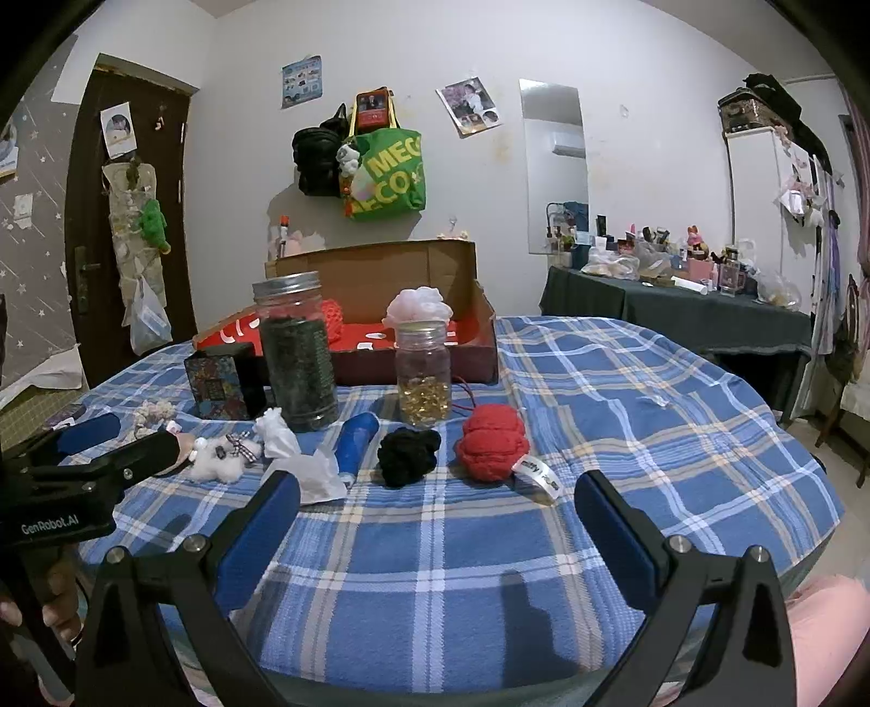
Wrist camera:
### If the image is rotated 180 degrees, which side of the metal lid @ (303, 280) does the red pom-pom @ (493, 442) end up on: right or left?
Left

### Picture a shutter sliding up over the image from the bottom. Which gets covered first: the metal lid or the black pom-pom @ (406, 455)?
The black pom-pom

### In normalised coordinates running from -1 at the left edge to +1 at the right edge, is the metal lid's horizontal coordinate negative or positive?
Negative

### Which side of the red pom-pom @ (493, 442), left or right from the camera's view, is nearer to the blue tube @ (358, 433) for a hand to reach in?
Left

